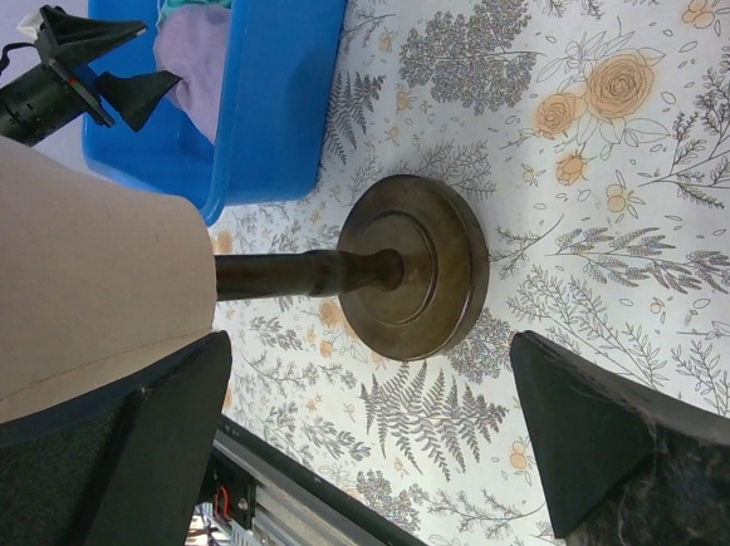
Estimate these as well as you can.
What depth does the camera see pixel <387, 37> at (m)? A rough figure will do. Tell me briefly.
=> 0.43 m.
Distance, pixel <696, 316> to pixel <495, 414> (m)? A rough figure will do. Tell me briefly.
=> Roughly 0.15 m in a straight line.
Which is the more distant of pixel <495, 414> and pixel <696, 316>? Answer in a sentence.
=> It's pixel <495, 414>.
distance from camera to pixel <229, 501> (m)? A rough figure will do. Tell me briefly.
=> Maybe 0.64 m.
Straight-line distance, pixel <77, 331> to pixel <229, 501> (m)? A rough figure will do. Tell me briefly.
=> Roughly 0.54 m in a straight line.
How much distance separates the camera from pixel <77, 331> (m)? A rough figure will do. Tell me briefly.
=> 0.19 m from the camera.
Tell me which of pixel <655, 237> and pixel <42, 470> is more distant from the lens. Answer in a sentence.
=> I'd go with pixel <655, 237>.
